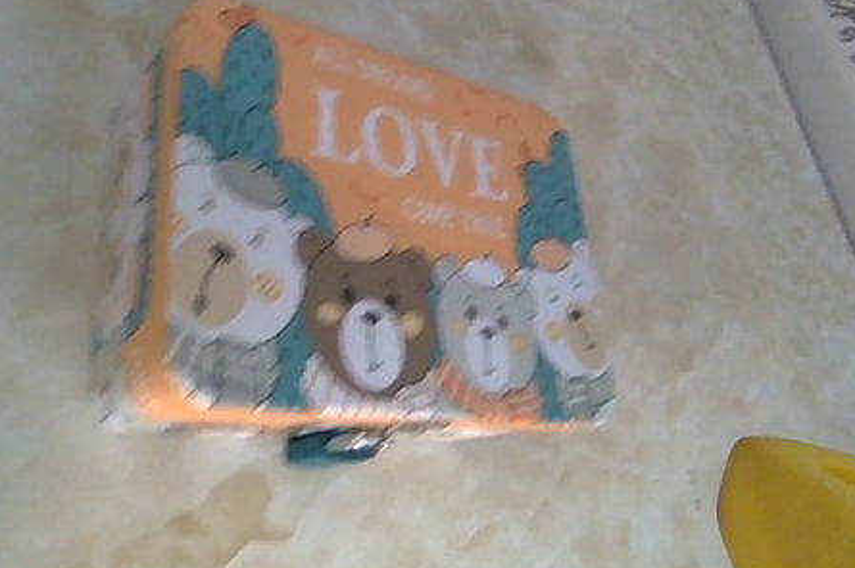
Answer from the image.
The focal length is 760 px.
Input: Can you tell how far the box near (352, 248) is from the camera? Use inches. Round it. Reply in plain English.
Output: The distance between the lens and the box near (352, 248) is 9 inches.
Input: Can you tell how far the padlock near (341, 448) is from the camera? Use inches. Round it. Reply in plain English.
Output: The distance between the lens and the padlock near (341, 448) is 10 inches.
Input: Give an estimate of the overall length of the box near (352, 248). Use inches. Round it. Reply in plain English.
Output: The object referred to as the box near (352, 248) is roughly 7 inches long.
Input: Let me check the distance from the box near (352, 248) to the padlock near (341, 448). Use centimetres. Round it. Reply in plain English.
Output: The actual distance between the box near (352, 248) and the padlock near (341, 448) is close to 7 centimetres.
